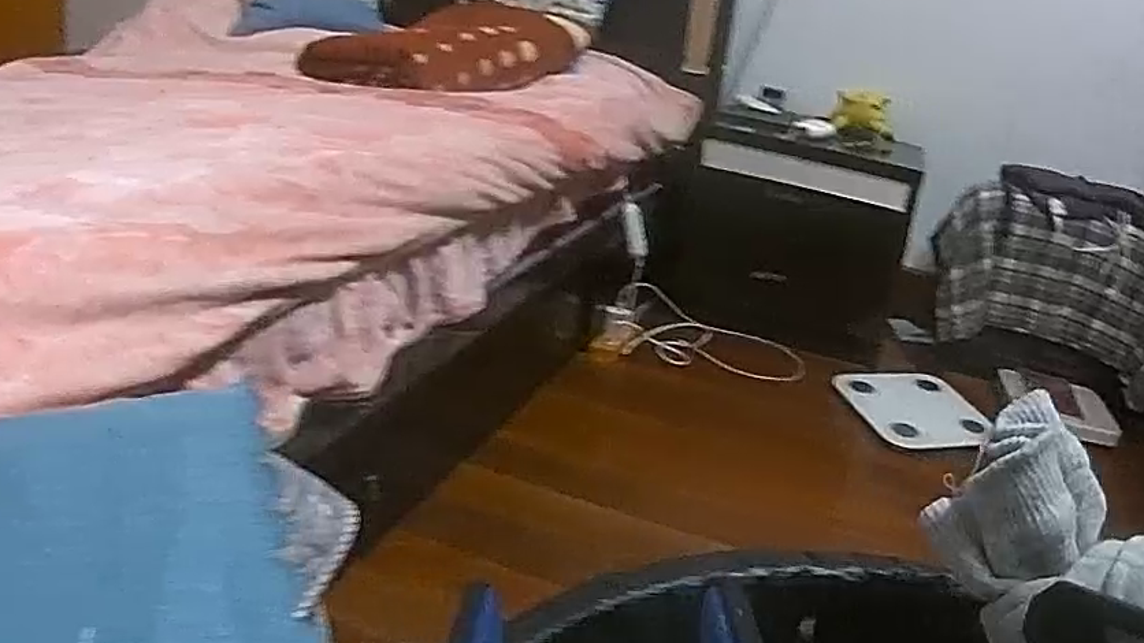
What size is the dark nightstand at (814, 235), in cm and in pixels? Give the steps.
Real size ~ 50.1 cm
Endpoints: (679, 206), (901, 255)
Apparent size = sqrt((901 - 679)**2 + (255 - 206)**2) = 227 px
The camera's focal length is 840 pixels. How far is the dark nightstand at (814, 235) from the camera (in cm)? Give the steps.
Depth = focal length * real size / apparent size = 840 * 50.1 / 227 = 185.4 cm
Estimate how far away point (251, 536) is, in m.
0.361
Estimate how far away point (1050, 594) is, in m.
0.150
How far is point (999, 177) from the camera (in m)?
1.771
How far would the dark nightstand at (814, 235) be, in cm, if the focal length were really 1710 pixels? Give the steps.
Depth = focal length * real size / apparent size = 1710 * 50.1 / 227 = 377.4 cm
